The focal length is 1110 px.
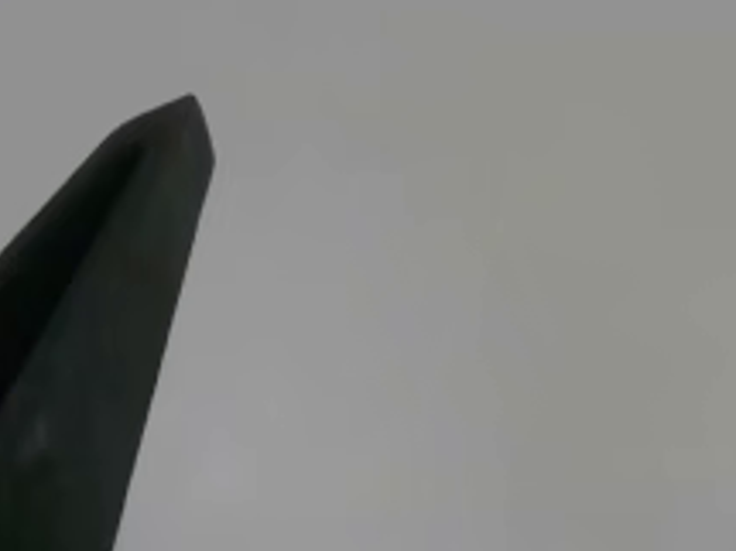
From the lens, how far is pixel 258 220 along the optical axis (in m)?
0.328

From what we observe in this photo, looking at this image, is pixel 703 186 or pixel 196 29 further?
pixel 196 29

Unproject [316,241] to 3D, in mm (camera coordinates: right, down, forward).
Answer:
(-13, -10, 319)

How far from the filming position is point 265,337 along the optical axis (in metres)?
0.298

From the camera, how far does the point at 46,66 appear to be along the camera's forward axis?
393 mm

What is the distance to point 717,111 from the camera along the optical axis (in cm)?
33.6

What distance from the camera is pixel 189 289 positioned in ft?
1.026

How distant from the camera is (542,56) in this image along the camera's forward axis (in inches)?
14.37

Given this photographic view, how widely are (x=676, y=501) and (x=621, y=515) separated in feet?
0.043

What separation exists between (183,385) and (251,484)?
0.116ft

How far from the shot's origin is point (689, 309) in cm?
28.4

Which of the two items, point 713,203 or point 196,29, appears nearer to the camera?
point 713,203

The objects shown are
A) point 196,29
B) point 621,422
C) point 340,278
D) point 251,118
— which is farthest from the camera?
point 196,29

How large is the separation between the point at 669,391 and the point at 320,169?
12.9 cm

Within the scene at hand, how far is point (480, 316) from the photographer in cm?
29.3

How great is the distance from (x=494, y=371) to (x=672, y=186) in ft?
0.275

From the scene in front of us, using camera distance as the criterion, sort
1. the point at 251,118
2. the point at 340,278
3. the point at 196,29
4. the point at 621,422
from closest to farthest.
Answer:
the point at 621,422 < the point at 340,278 < the point at 251,118 < the point at 196,29

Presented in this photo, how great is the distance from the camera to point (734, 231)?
0.301 m

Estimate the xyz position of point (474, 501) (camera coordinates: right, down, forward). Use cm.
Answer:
(2.5, 5.1, 25.7)

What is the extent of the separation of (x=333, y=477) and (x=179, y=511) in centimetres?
3.5

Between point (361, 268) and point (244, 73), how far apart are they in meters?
0.102

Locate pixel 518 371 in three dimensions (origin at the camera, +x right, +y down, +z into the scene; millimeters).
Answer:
(39, 24, 279)

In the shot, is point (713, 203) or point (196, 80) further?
point (196, 80)
